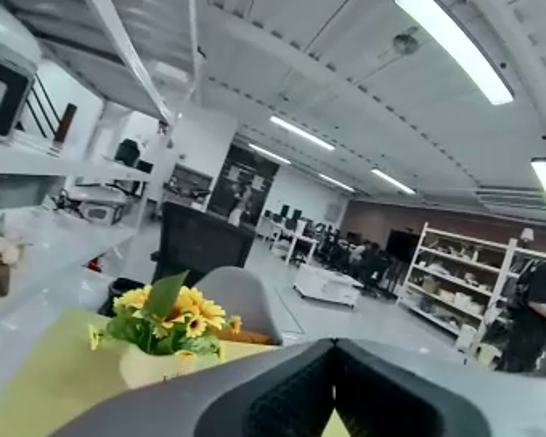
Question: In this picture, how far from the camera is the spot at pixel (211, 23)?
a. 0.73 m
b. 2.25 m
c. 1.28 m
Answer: b

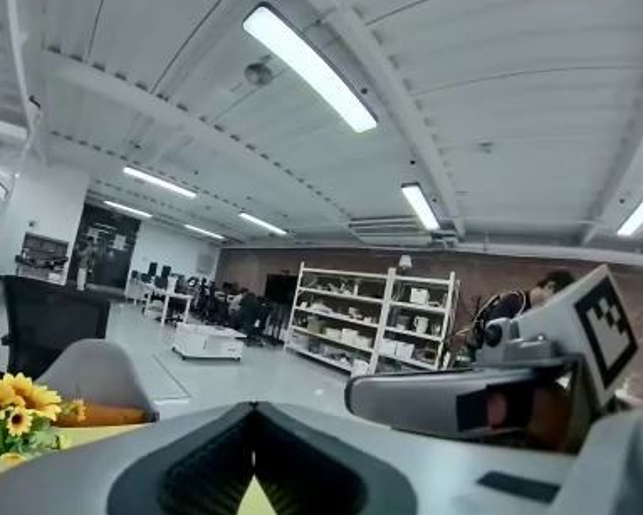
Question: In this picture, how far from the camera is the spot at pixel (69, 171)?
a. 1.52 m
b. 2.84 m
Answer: b

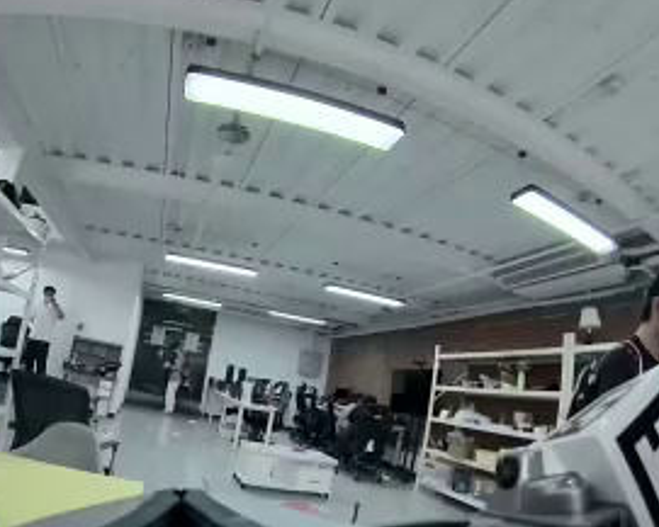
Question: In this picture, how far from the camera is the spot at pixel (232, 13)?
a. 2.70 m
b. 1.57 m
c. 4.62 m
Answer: b

